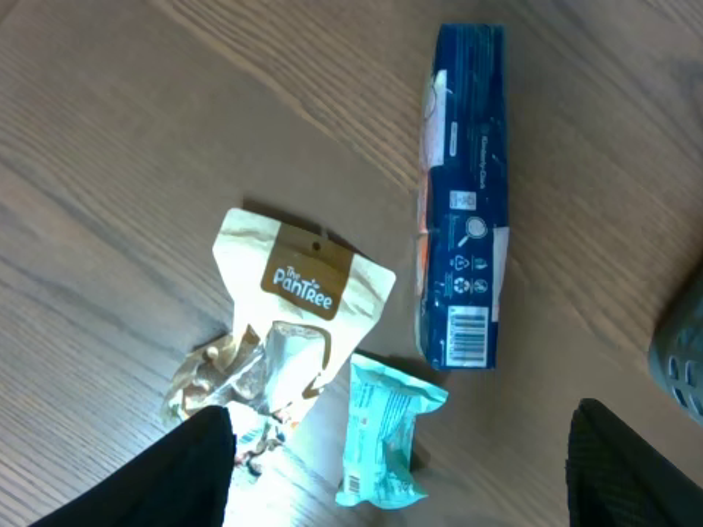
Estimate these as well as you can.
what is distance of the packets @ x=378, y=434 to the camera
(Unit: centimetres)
The camera is separated from the packets @ x=378, y=434 by 38.3cm.
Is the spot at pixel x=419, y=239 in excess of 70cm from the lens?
nope
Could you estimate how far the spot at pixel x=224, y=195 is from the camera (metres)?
Seen from the camera, the spot at pixel x=224, y=195 lies at a depth of 0.425m.
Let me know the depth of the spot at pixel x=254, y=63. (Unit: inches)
The spot at pixel x=254, y=63 lies at roughly 16.8in from the camera.
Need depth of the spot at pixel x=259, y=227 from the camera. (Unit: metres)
The camera sees the spot at pixel x=259, y=227 at a depth of 0.393m.
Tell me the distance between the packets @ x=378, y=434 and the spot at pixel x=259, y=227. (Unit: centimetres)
Measured point to point, the packets @ x=378, y=434 and the spot at pixel x=259, y=227 are 19.3cm apart.
